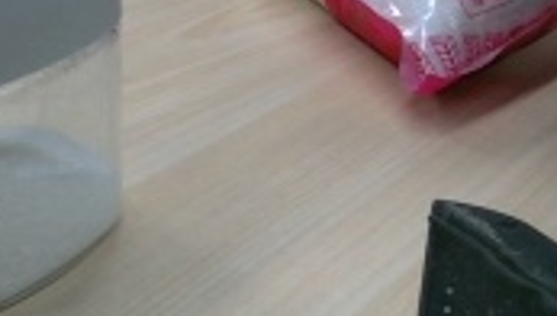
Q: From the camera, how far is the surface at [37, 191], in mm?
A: around 162 millimetres
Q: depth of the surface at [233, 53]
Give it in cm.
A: around 30.8 centimetres
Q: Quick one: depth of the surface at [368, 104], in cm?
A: around 28.7 centimetres
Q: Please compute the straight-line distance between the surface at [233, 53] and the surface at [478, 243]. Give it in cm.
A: around 22.8 centimetres
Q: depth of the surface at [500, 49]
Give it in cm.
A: around 29.5 centimetres
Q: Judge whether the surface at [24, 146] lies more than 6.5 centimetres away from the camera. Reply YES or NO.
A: YES
